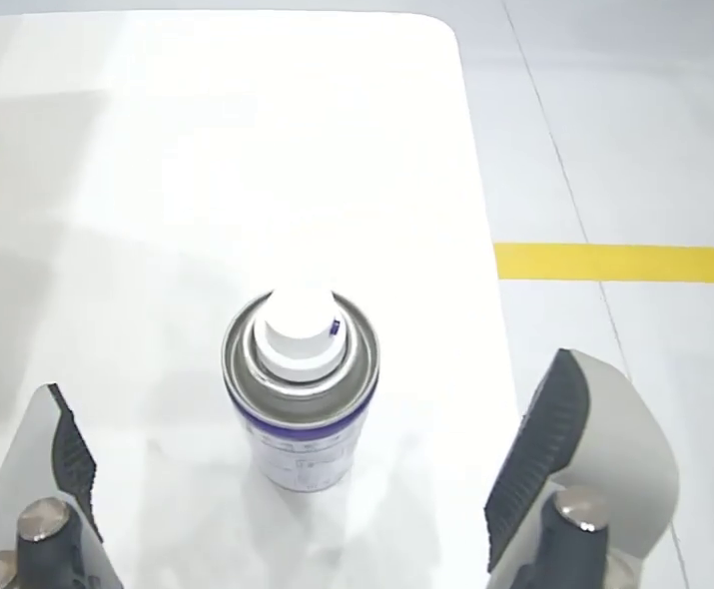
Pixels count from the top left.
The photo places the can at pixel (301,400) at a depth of 12.3 cm.
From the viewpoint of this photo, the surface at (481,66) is 146.4 cm away.
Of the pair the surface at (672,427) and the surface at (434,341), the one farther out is the surface at (672,427).
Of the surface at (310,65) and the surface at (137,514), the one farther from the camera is the surface at (310,65).
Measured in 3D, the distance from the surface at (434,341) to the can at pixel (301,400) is 12.7 cm.
